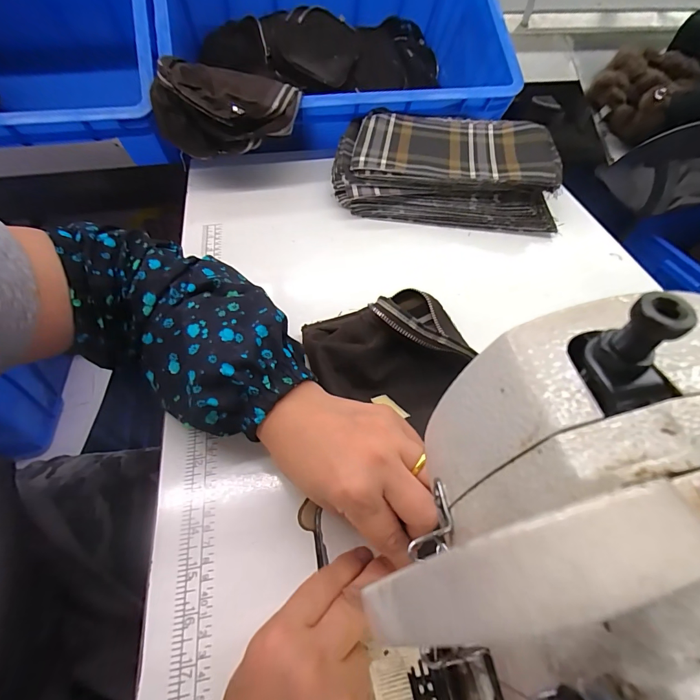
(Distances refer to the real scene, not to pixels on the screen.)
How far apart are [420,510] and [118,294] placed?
0.904ft

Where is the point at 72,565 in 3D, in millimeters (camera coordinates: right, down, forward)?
(-257, 200, 339)

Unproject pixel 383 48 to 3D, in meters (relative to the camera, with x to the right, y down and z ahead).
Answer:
(0.059, -0.536, 0.648)

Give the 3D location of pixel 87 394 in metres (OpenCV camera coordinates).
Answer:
(-0.503, 0.086, 0.700)

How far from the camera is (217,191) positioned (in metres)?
0.506

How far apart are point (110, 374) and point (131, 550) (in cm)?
49.4

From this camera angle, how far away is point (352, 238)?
0.478 m

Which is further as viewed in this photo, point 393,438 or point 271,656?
point 393,438

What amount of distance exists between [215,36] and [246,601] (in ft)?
2.852

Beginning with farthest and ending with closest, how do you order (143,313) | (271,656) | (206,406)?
(143,313) > (206,406) > (271,656)

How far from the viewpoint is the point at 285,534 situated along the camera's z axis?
0.263 m

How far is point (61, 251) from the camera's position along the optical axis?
0.270 meters

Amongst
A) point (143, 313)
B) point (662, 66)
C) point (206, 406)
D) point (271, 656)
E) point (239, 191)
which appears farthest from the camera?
point (662, 66)

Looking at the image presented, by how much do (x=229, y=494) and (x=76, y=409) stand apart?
0.582 m

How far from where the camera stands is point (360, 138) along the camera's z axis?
49.7cm

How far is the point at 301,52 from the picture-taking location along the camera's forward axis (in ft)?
2.004

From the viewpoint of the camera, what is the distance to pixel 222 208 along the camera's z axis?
0.478 m

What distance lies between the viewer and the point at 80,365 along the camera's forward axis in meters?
0.728

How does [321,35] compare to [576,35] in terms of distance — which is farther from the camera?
[576,35]

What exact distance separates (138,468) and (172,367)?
0.581 ft

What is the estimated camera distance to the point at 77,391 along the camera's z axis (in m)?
0.698

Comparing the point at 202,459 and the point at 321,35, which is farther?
the point at 321,35

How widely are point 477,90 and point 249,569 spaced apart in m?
0.663
